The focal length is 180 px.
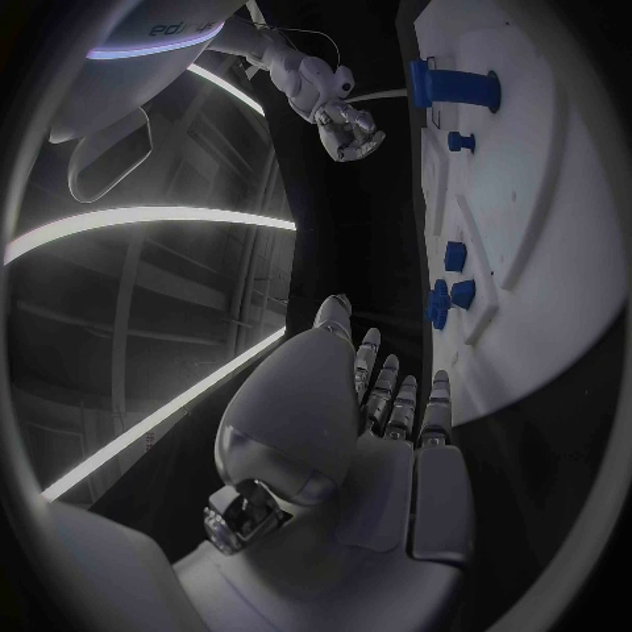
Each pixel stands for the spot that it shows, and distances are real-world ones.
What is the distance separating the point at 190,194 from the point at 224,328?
149.1 centimetres

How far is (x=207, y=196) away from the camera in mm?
1798

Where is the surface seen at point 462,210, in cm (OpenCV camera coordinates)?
(12.7, -7.5, 11.4)

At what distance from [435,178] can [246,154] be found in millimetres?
2923

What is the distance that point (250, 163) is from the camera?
87.54 inches

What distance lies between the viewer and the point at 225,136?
1.748 m

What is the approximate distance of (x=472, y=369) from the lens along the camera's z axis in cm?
10.8

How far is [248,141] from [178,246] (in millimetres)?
1671

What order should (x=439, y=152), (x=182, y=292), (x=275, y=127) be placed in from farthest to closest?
(x=182, y=292) → (x=275, y=127) → (x=439, y=152)

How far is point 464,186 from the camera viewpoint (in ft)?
0.373

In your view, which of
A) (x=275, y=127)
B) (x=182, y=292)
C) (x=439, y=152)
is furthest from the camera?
(x=182, y=292)

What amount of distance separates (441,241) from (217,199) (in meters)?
2.564

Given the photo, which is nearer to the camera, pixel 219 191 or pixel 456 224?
pixel 456 224

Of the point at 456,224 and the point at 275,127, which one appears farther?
the point at 275,127

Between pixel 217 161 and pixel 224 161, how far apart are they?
0.112 metres

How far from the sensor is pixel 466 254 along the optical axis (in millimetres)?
111

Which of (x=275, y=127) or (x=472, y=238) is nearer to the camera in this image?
(x=472, y=238)

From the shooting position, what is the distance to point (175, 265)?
5.129 feet

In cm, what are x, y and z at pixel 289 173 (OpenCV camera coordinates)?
(-24.8, -98.9, 132.5)

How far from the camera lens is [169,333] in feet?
5.278

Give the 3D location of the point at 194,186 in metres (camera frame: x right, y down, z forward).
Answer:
(-1.485, -1.258, 1.605)

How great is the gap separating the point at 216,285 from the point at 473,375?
2485 mm

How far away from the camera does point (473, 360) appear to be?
0.107 meters
